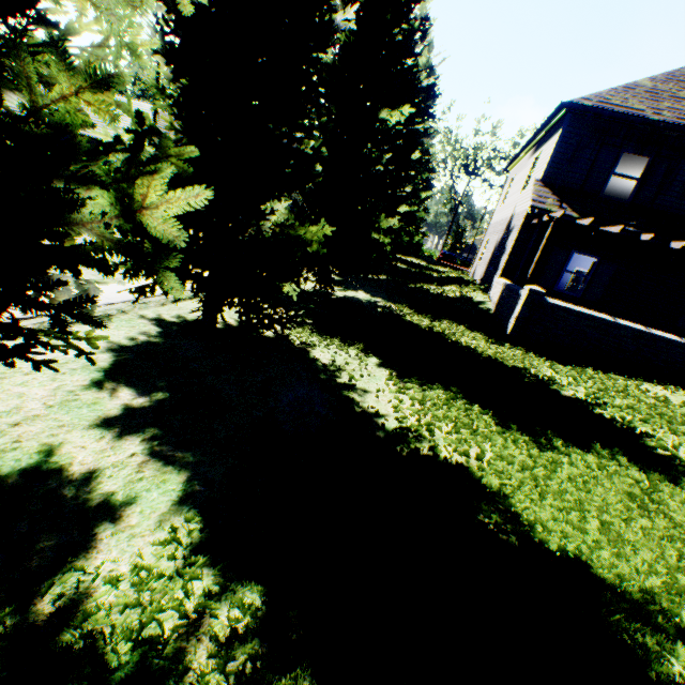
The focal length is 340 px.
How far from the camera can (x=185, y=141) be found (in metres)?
5.61

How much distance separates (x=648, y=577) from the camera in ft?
9.34

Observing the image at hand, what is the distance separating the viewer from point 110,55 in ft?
9.83

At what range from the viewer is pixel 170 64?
4914mm

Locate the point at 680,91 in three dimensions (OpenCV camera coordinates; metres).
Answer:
(12.35, -9.18, 12.52)

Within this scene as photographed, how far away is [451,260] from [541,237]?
22.9 m

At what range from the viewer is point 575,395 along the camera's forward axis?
6859 millimetres

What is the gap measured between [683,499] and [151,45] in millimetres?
7270

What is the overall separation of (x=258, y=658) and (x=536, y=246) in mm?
14830

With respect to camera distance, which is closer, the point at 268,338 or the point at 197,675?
the point at 197,675

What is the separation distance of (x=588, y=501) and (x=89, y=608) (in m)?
4.52

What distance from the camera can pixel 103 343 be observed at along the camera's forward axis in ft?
17.9

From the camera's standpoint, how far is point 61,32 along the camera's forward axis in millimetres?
2678

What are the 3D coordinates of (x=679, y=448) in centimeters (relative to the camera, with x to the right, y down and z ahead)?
(526, 166, 535)

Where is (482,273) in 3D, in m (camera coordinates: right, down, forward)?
(7.41, -3.66, 18.17)

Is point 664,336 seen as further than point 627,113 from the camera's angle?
No

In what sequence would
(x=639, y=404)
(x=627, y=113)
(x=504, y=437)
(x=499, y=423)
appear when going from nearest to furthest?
(x=504, y=437) < (x=499, y=423) < (x=639, y=404) < (x=627, y=113)

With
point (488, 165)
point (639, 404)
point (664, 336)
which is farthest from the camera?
point (488, 165)

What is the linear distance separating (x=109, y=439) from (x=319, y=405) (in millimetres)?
2670

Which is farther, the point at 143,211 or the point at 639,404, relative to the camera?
the point at 639,404

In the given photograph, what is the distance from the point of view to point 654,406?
6.74m

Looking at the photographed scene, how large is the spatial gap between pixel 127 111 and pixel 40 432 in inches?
128

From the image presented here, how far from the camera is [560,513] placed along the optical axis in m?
3.42
